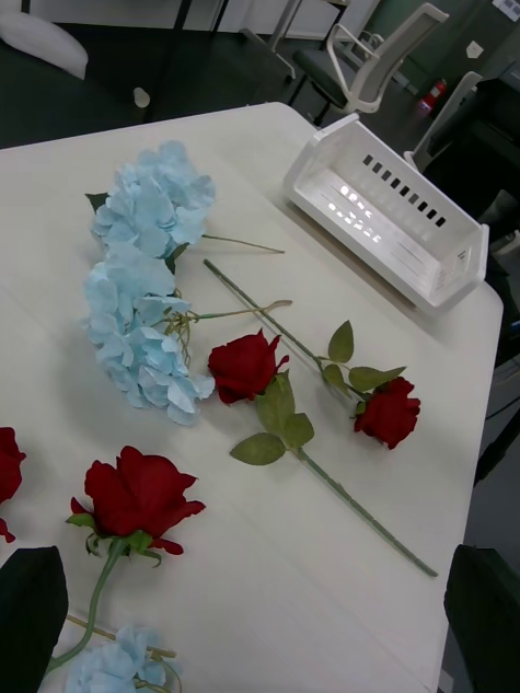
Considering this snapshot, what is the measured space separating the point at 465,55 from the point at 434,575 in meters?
5.598

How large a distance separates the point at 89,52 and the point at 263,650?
105.44 inches

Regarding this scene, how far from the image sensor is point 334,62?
7.661 ft

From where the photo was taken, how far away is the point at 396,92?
504.0 cm

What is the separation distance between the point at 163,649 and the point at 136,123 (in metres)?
2.211

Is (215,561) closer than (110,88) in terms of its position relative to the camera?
Yes

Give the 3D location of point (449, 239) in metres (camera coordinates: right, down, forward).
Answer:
(0.400, -0.227, 0.905)

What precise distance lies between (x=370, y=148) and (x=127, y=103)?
5.552ft

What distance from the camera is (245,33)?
132.32 inches

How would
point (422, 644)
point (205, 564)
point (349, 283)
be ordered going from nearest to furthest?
point (205, 564) → point (422, 644) → point (349, 283)

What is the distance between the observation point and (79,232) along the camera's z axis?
492mm

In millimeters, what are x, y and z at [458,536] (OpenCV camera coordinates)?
(239, 230, 514)

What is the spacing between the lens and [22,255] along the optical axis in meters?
0.437

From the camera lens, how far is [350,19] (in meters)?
4.234

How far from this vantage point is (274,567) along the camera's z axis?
383 millimetres

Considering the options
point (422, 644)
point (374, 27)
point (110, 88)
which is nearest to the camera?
point (422, 644)

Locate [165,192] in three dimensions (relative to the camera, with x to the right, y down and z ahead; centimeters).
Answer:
(-10.4, -17.0, 47.1)

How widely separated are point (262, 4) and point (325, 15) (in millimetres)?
952

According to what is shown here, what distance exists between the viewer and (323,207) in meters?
0.807

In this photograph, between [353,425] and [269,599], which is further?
[353,425]

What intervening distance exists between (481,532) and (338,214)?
1369mm

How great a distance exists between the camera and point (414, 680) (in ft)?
1.273

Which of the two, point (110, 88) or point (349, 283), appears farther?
point (110, 88)
